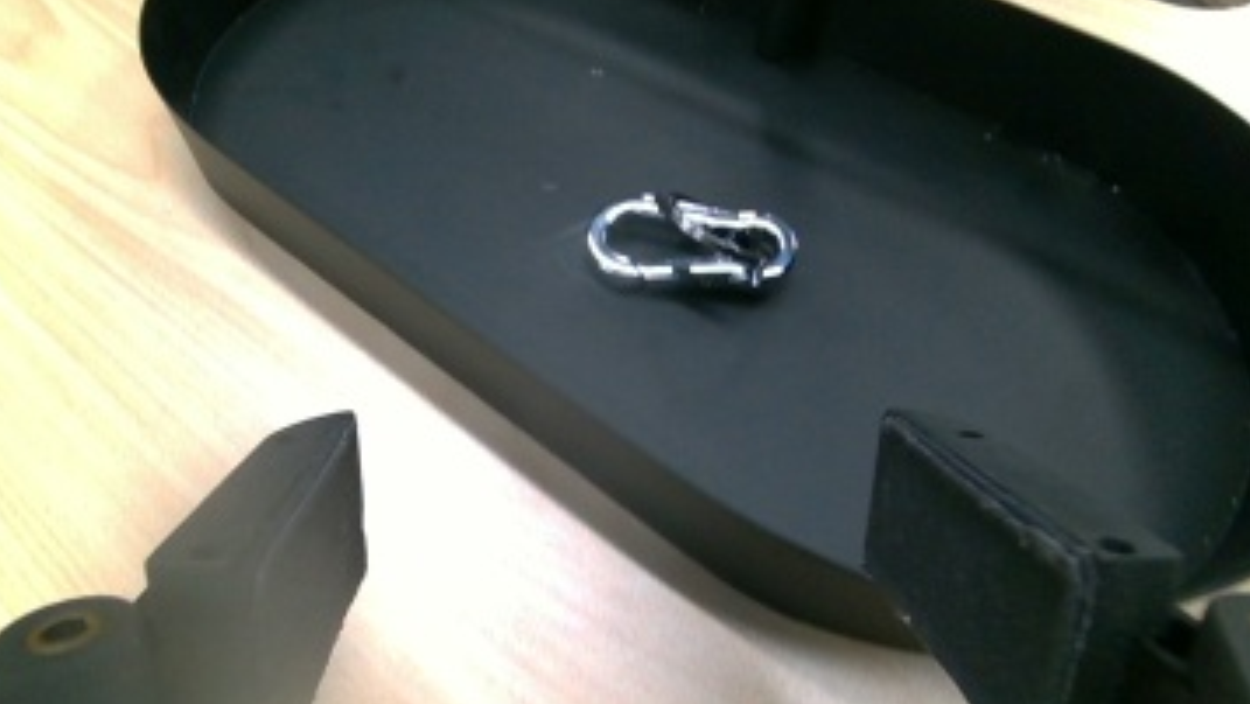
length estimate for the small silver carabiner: 4.9 centimeters
